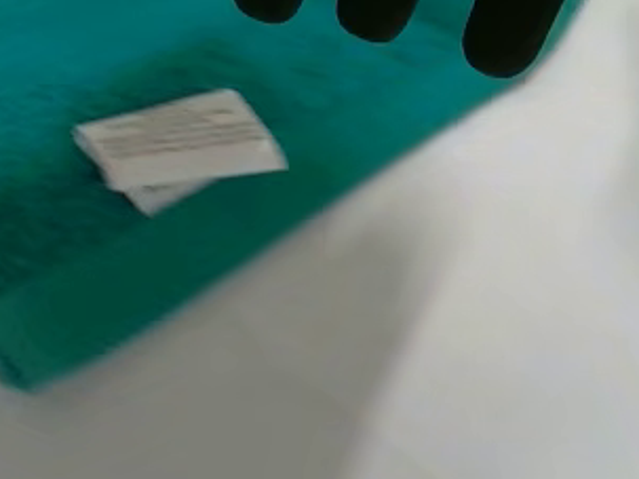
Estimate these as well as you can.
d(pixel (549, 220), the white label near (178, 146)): 4.4 inches
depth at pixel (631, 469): 7.9 inches
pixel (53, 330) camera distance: 6.0 inches
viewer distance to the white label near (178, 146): 7.8 inches
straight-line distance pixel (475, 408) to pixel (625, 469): 1.5 inches
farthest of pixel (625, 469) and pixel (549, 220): pixel (549, 220)
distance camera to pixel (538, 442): 7.6 inches
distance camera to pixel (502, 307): 8.5 inches
